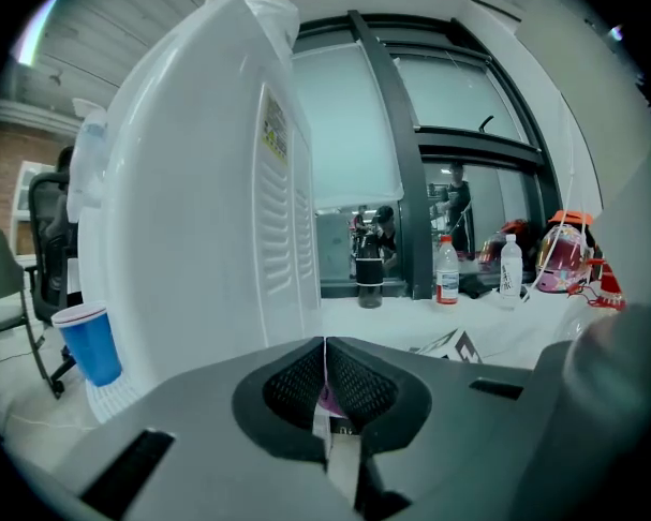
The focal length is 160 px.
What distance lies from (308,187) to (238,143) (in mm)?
168

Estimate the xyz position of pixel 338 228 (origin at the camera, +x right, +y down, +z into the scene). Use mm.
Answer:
(64, -158, 792)

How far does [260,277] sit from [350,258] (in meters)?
0.695

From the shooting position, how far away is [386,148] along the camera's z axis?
611 mm

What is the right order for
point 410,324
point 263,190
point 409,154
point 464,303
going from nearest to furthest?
1. point 263,190
2. point 410,324
3. point 464,303
4. point 409,154

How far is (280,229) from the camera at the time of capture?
0.146 metres

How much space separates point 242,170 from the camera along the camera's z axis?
0.107 m

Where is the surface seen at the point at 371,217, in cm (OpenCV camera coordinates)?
(20.9, -19.7, 70.4)

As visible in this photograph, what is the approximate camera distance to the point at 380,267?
0.505 metres

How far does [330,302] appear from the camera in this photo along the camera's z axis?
1.956ft

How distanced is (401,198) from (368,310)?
0.459 meters

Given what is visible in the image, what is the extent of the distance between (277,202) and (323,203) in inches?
23.22

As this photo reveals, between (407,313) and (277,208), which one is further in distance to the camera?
(407,313)

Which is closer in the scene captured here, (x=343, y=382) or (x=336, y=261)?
(x=343, y=382)

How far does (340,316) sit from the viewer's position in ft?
1.579

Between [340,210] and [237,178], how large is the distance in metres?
0.697

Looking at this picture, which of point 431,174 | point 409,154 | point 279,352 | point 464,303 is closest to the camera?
point 279,352

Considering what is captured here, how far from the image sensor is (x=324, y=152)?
0.675m

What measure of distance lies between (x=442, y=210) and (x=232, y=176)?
811 millimetres

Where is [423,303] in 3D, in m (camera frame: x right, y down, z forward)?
(0.332, 0.148, 0.494)

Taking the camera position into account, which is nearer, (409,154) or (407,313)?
(407,313)

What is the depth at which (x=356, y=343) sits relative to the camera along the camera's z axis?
0.312ft

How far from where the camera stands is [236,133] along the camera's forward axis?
98mm
